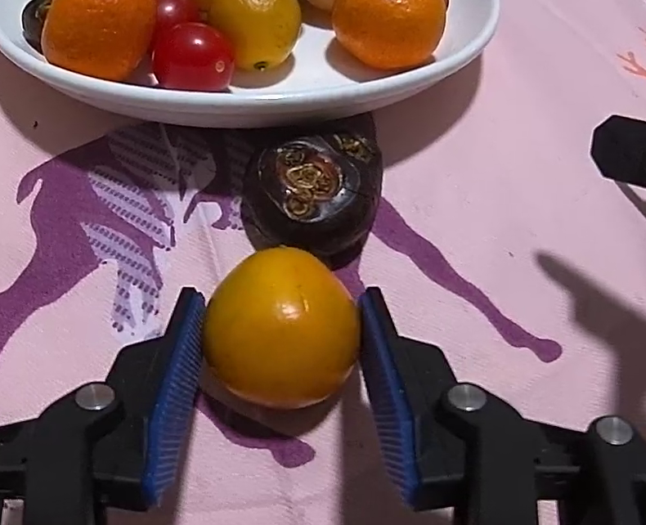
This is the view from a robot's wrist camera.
Question: does the point at [549, 265] sit closer to the lens than the point at [558, 131] does
Answer: Yes

Question: How far do you reckon the point at [617, 317] is from the point at [530, 274]? [cm]
Answer: Roughly 4 cm in a straight line.

Question: Along the viewing direction, how far away is the point at [141, 316]? [cm]
Answer: I'd say 14 cm.

Question: Range to the point at [463, 151]? [cm]
Answer: The depth is 19 cm.

Question: What is the depth value of the point at [617, 317]? [cm]
Answer: Depth: 16 cm.

